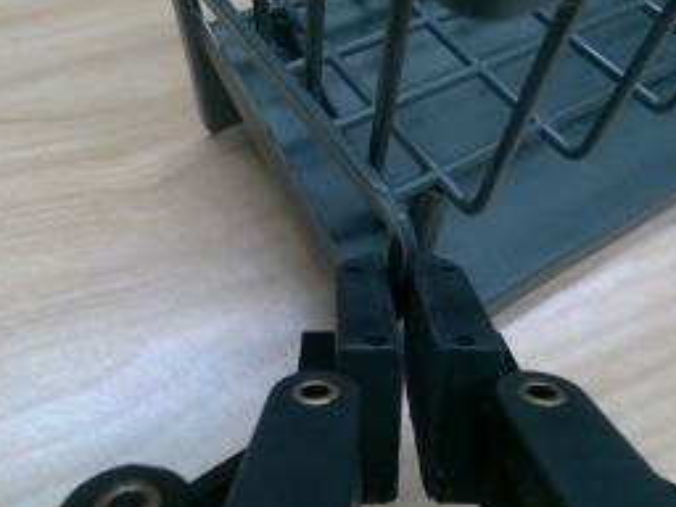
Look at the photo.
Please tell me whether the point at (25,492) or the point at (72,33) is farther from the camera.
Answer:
The point at (72,33)
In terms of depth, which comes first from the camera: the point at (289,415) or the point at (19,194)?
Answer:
The point at (289,415)
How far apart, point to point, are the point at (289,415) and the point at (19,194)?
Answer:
13.0 cm
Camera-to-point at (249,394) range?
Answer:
13.3 cm
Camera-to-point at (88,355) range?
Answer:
13.6 cm
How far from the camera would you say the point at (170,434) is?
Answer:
12.7 cm
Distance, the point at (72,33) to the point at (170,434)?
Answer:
14.4 cm
